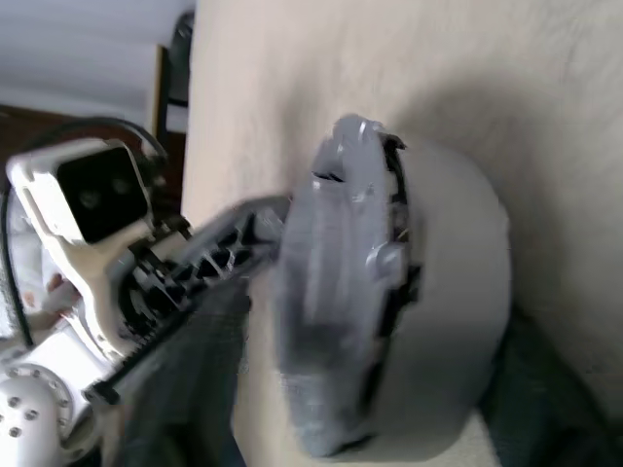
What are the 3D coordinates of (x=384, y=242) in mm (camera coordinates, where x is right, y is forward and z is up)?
(14, 70, -2)

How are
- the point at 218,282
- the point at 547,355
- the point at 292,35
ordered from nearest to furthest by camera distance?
the point at 547,355
the point at 218,282
the point at 292,35

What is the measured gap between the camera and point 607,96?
7.6 cm

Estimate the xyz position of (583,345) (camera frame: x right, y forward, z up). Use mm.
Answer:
(56, 77, -23)

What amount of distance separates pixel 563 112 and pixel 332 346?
0.071 m

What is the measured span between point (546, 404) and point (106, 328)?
168mm

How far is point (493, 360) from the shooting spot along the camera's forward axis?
0.074 meters

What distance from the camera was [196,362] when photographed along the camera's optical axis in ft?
0.217

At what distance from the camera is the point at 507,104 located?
0.095 m

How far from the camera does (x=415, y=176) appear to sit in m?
0.078

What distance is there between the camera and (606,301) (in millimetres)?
74

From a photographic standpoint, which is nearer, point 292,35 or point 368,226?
point 368,226

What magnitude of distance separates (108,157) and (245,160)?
137 mm

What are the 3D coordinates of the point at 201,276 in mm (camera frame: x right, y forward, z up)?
(-43, 157, -18)

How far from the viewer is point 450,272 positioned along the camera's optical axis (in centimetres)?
7.2

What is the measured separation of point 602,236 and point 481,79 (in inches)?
2.02

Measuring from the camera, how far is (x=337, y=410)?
8.0 centimetres

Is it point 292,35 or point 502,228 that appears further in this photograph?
point 292,35

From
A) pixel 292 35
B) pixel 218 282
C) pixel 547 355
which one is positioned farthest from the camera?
pixel 292 35

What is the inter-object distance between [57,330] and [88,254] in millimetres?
66

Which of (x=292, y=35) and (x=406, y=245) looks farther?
(x=292, y=35)

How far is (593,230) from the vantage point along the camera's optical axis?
3.00 inches

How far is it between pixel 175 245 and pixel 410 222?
12.7 cm
